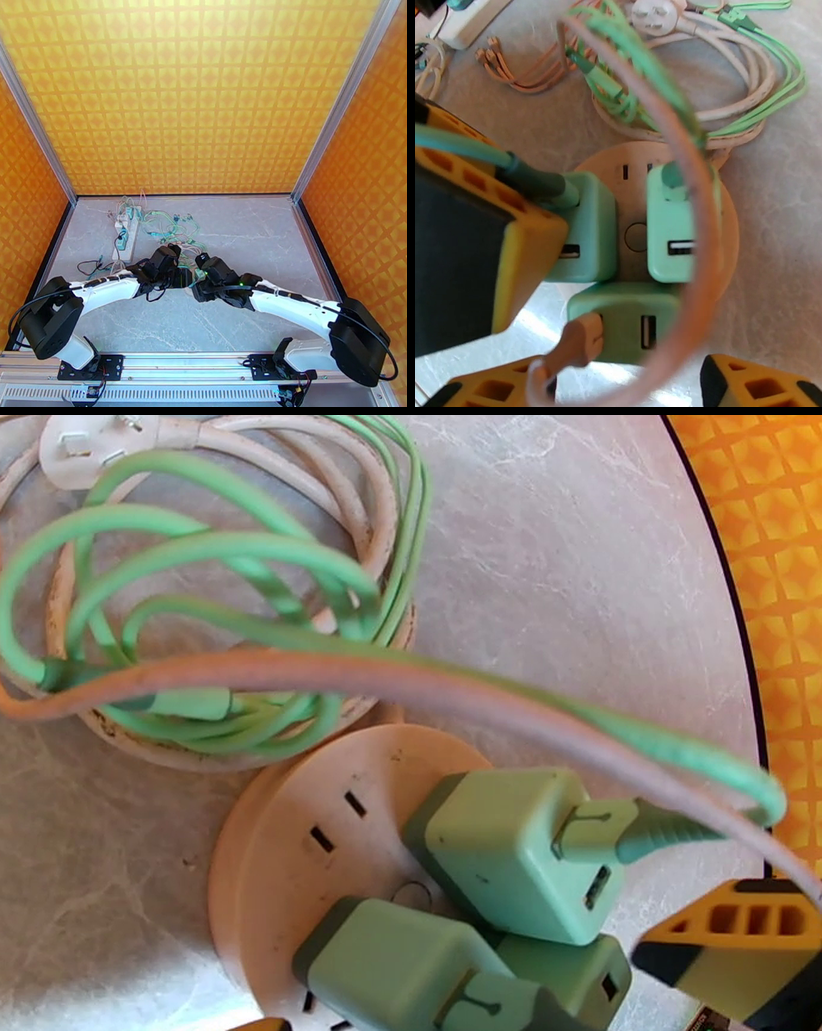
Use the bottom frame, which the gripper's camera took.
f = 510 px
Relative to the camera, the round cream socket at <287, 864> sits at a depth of 112 mm.
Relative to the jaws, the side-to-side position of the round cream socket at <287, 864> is 24 mm to the left.
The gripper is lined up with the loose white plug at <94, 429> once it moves 82 mm to the left and 129 mm up.
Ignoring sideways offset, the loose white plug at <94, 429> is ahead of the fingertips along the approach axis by 68 mm.
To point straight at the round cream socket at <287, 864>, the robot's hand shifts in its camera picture up.
